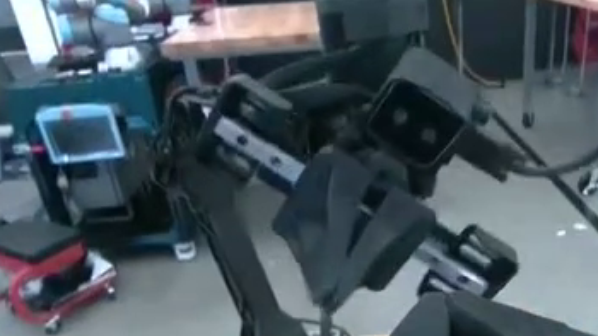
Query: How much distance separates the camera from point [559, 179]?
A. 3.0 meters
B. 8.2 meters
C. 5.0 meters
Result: A
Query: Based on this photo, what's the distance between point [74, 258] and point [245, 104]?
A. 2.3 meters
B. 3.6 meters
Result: A
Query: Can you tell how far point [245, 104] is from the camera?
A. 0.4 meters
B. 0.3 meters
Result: B
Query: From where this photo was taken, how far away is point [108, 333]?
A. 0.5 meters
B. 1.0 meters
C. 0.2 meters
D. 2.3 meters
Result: D
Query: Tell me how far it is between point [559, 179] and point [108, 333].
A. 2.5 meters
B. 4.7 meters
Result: A
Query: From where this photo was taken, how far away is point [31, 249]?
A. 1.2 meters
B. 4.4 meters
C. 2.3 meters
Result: C
